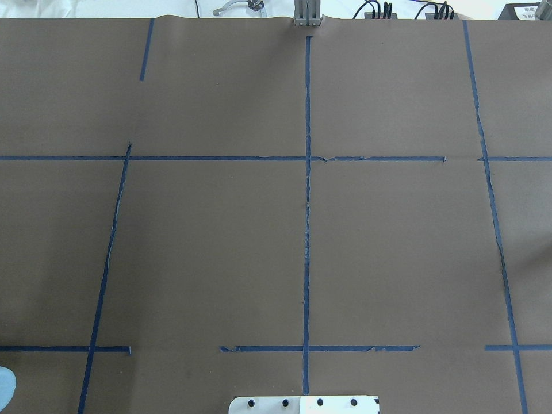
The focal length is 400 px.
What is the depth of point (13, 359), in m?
0.74
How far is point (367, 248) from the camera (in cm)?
82.6
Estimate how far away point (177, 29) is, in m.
1.02
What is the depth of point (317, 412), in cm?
70.8
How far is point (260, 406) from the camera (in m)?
0.71
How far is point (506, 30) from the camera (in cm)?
103.2
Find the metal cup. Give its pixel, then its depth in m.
(545, 10), 1.078 m
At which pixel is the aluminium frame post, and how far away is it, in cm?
(307, 12), 98.6 cm
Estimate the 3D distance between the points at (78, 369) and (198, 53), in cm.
74.1
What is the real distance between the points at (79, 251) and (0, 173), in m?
0.27
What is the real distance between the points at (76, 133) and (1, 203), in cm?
21.2
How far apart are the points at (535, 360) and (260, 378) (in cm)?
51.5
